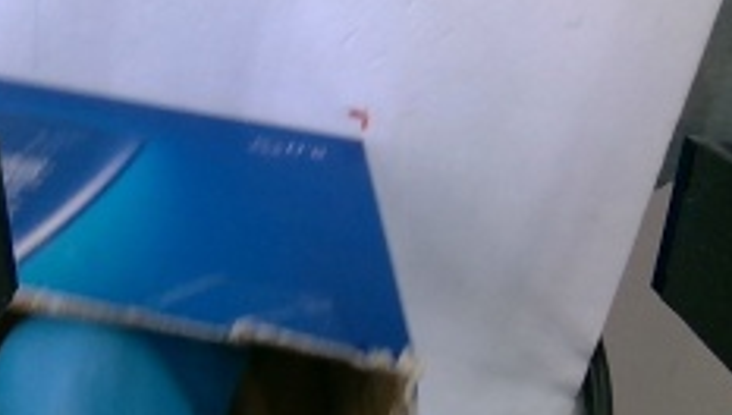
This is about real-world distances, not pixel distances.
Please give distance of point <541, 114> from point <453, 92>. Approx. 43 mm.
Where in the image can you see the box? <127, 224>
